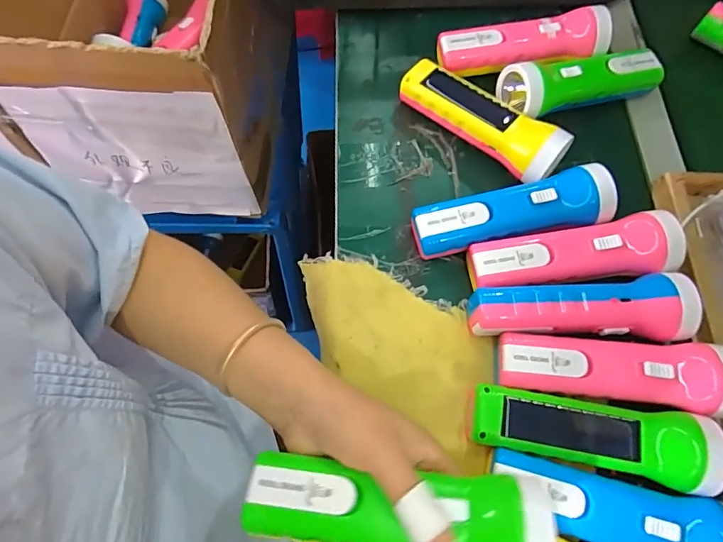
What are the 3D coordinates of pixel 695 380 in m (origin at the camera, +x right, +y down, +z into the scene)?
(0.234, 0.077, 0.320)

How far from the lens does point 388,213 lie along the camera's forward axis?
413 millimetres

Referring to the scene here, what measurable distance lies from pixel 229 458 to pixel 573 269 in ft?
1.062

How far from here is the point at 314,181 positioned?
39.98 inches

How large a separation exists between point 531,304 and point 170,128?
0.362 metres

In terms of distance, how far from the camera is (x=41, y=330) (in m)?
0.218

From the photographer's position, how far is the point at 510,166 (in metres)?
0.407

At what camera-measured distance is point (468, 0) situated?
500mm

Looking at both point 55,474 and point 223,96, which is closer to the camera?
point 55,474

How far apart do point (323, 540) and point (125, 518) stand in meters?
0.118

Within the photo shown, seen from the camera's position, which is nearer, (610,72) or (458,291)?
(458,291)

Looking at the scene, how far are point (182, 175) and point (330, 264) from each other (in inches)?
8.94

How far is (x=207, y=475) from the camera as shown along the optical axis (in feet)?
1.246

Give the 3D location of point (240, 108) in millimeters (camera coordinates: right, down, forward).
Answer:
(-119, -160, 451)

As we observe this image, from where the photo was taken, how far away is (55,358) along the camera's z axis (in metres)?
0.216

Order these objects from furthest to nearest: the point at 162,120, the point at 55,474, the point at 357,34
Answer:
the point at 357,34, the point at 162,120, the point at 55,474

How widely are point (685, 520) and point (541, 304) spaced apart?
6.26 inches

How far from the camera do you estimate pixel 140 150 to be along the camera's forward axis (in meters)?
0.465

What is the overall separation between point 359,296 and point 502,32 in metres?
0.296

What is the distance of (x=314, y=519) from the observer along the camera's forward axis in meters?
0.242

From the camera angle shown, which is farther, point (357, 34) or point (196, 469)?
point (357, 34)

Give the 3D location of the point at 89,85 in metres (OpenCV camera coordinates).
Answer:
(-0.233, -0.159, 0.391)

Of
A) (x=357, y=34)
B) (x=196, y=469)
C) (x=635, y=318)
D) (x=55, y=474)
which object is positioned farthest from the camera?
(x=357, y=34)
